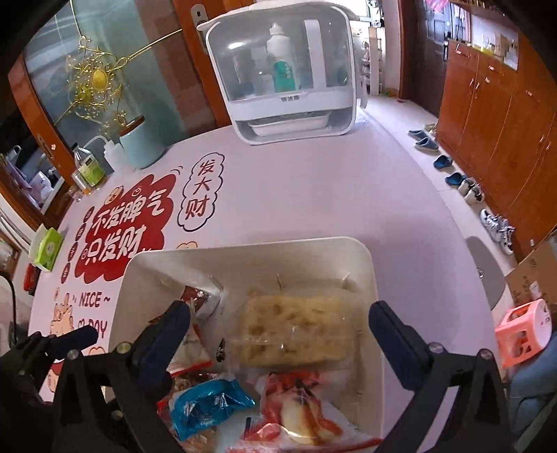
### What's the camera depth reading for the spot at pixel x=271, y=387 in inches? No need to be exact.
5

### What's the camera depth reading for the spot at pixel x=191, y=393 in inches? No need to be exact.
5

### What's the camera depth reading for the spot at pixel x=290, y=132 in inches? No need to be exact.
15

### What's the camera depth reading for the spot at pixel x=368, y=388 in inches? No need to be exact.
5

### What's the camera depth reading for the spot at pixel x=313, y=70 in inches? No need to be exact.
11

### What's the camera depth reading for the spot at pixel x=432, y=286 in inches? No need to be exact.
8

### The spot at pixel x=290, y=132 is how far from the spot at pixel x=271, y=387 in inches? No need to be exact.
16

